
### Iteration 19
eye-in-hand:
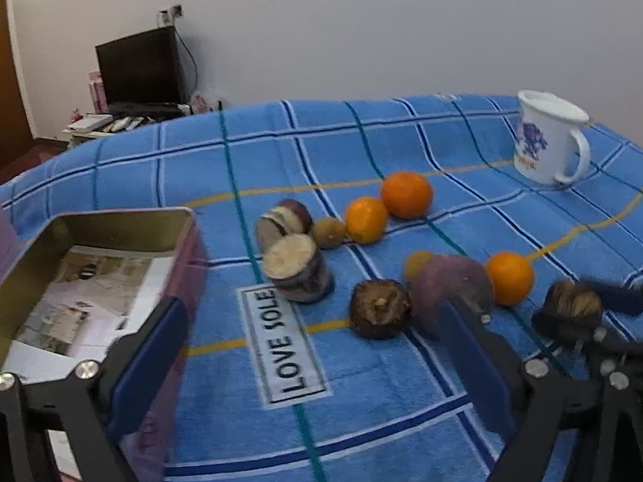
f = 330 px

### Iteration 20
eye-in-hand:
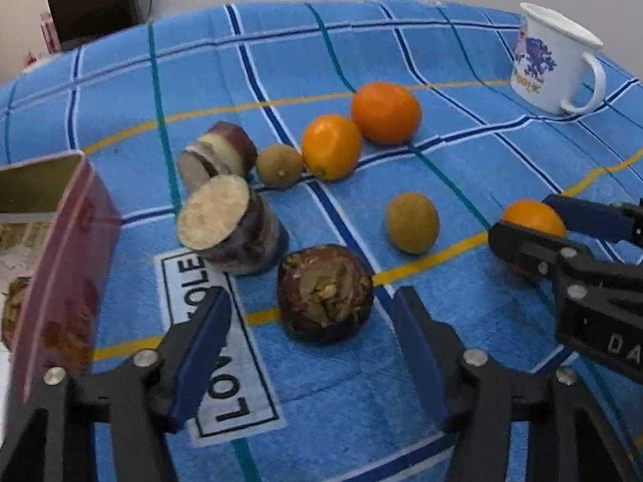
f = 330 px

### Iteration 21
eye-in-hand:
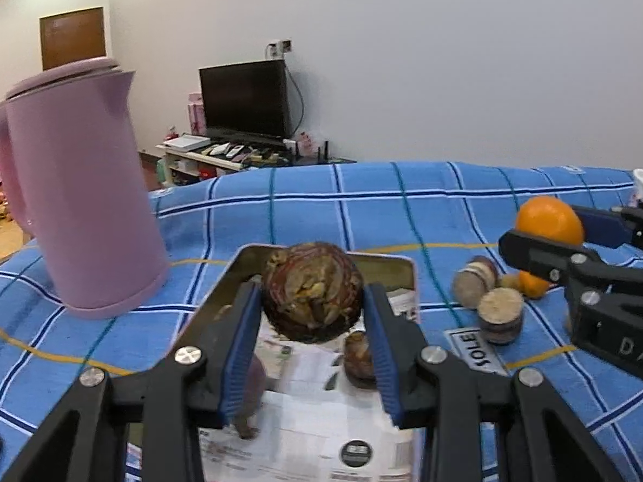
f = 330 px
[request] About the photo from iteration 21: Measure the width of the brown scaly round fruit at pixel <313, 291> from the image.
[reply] 3.5 centimeters
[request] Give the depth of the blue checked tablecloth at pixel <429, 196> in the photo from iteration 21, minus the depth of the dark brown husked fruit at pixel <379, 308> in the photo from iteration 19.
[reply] 19.6 centimeters
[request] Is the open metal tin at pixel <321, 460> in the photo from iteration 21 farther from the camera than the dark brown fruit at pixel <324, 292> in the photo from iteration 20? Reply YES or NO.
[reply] YES
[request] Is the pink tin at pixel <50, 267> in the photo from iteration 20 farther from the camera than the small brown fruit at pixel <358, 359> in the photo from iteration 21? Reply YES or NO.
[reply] NO
